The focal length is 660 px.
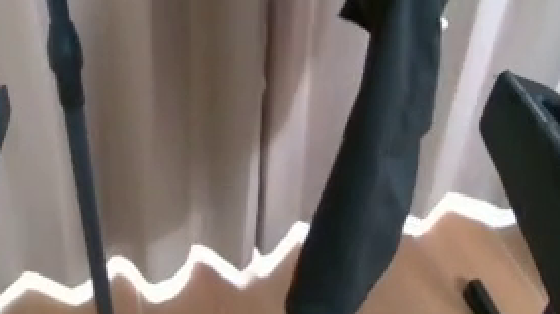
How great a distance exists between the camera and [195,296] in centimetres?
144.9

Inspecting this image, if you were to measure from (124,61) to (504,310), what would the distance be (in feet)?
3.133

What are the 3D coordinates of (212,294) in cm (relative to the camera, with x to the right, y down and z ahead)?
(-15.2, 29.8, 145.6)

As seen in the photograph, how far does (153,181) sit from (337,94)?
38.7 cm

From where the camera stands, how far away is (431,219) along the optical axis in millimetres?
1612

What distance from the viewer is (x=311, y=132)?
1356mm

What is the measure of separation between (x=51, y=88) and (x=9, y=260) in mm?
463

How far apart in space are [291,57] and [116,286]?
2.173ft

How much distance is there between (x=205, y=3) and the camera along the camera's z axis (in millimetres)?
1072

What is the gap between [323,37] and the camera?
1195 millimetres

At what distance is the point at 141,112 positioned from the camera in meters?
1.155

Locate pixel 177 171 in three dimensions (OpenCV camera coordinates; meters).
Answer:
(-0.203, 0.026, 1.294)

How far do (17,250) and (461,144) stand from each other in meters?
0.964

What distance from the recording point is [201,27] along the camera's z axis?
110.3cm

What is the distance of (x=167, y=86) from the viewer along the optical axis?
114.6 cm

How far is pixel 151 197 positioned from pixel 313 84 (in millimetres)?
380

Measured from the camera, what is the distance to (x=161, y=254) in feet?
4.615

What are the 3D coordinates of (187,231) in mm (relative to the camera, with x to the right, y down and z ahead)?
(-202, 160, 1431)
